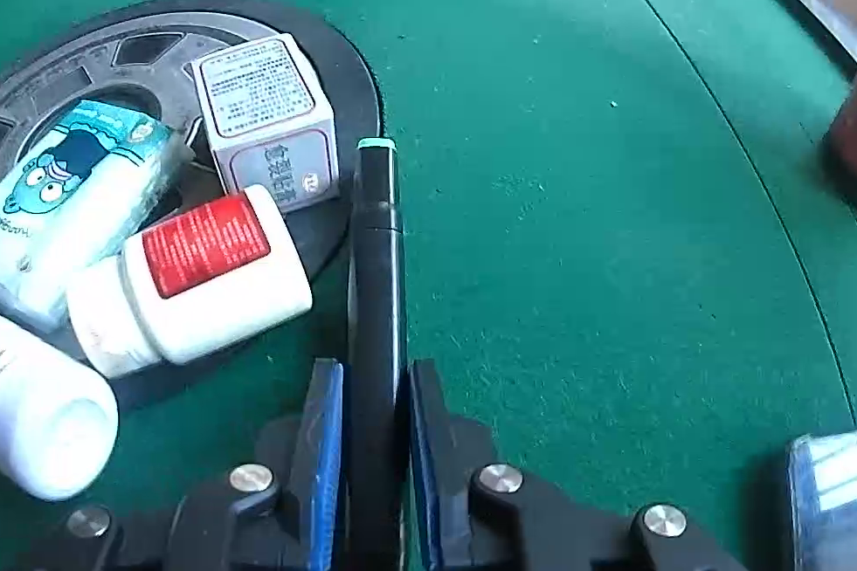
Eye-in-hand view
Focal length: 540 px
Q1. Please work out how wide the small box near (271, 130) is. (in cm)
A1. Best guess: 3.6 cm.

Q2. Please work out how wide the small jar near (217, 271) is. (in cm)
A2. Best guess: 3.5 cm.

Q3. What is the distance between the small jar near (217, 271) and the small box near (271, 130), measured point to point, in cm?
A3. Close to 4.4 cm.

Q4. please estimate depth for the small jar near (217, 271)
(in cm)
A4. 12.4 cm or so.

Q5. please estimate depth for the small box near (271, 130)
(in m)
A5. Depth: 0.146 m.

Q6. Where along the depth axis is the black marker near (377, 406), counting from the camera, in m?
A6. 0.113 m.

